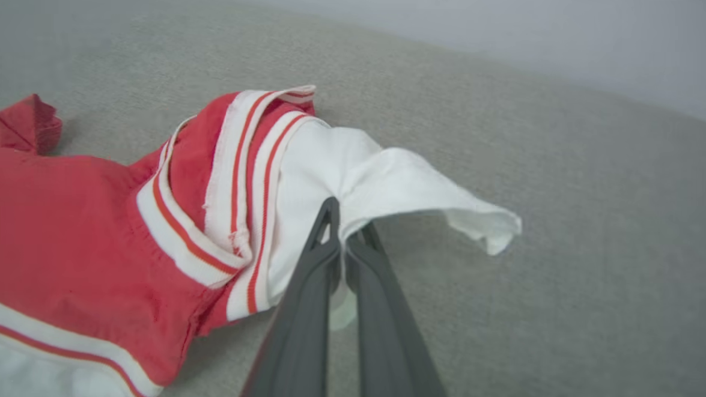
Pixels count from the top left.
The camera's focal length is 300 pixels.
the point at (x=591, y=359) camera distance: 17 centimetres
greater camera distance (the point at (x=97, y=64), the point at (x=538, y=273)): the point at (x=97, y=64)
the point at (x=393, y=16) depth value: 41 centimetres
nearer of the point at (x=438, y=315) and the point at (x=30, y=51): the point at (x=438, y=315)
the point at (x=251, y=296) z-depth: 14 centimetres
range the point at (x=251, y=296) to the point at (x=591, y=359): 19 centimetres
